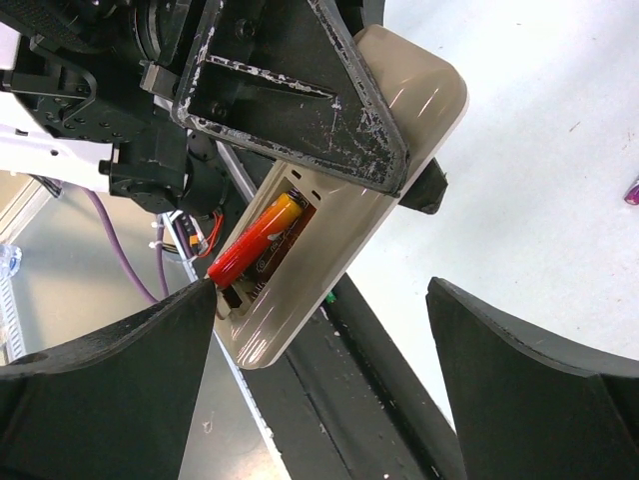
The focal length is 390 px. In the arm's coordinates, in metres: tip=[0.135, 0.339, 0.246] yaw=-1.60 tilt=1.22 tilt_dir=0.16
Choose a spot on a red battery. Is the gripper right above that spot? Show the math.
Red battery: pixel (285, 210)
Going straight down, the gripper lands at: (320, 287)
Offset right in the picture ≈ -0.005 m
Offset up in the picture ≈ 0.025 m
Picture right, in the arm's axes = (cos(yaw), sin(yaw)) = (cos(-1.60), sin(-1.60)) = (-0.029, -1.000)
Picture up, in the arm's axes = (-sin(yaw), cos(yaw)) = (1.000, -0.029)
Move = offset right × picture right + offset up × picture up = -0.005 × (-0.029, -1.000) + 0.025 × (1.000, -0.029) = (0.025, 0.004) m
Target = tip + move = (0.135, 0.339) + (0.025, 0.004) = (0.160, 0.343) m
Distance to move = √(0.025² + 0.004²) = 0.025 m
Lined up (within 0.02 m)? 0.025 ≥ 0.02, so no
